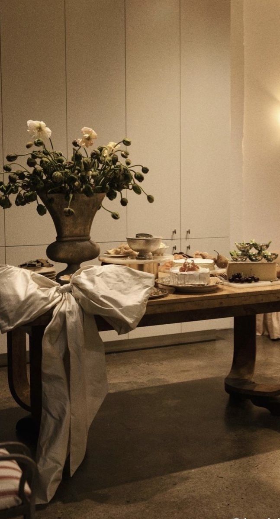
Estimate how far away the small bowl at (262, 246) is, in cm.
286.9
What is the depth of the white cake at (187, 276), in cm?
257.6
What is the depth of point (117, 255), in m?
2.826
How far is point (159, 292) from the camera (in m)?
2.470
